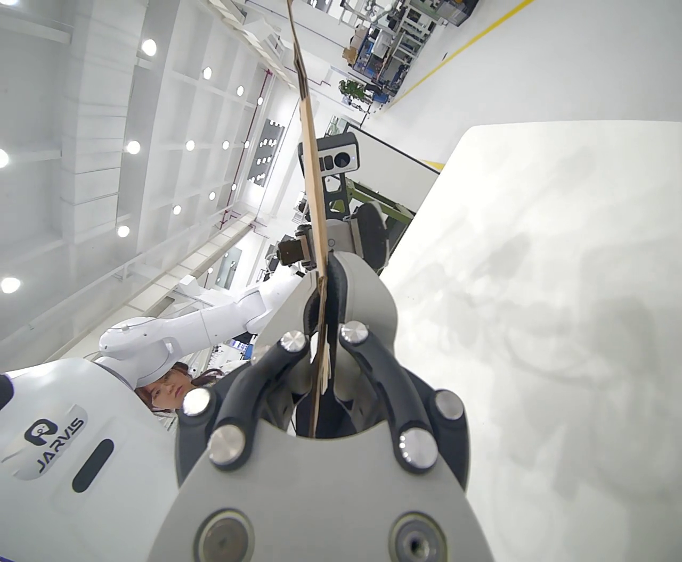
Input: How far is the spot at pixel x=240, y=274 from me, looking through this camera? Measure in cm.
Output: About 639.9 centimetres.
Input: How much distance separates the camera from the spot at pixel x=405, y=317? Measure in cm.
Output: About 50.4 centimetres.
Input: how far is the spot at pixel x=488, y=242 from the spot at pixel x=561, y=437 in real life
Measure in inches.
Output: About 9.7 inches.
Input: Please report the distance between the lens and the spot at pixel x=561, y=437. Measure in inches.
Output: About 7.4 inches.
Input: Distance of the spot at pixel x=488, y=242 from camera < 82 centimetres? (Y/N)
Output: Y.
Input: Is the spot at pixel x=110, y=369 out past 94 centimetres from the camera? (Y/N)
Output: N.
